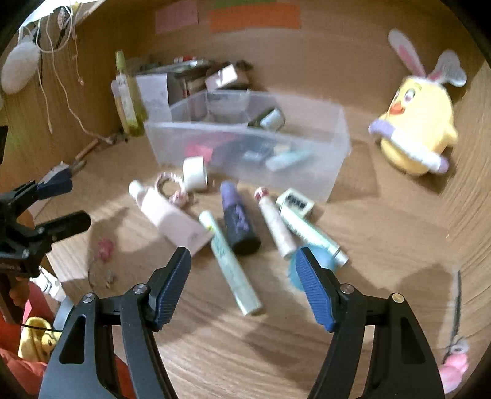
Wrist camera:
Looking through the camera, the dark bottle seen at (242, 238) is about 0.152 m away.
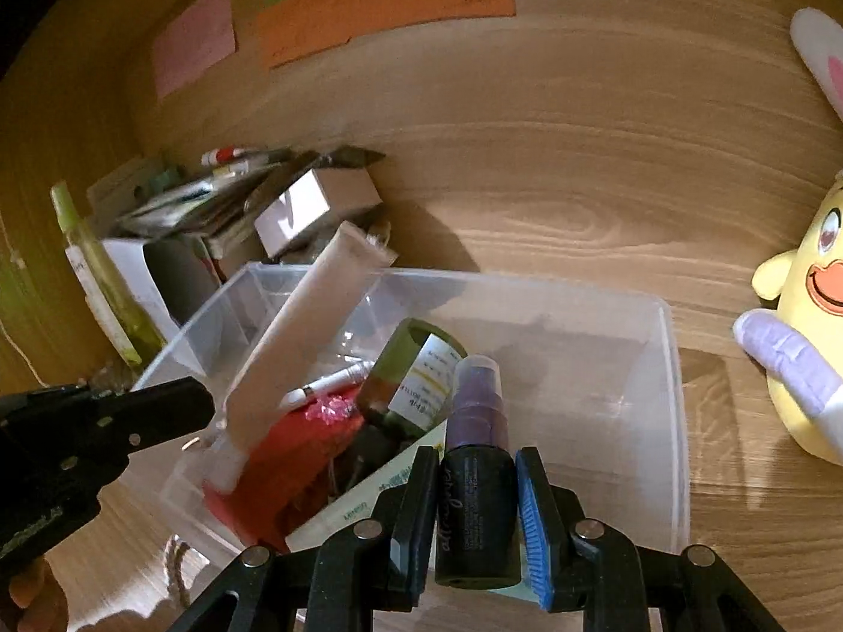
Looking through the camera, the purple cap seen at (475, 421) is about 0.127 m away.
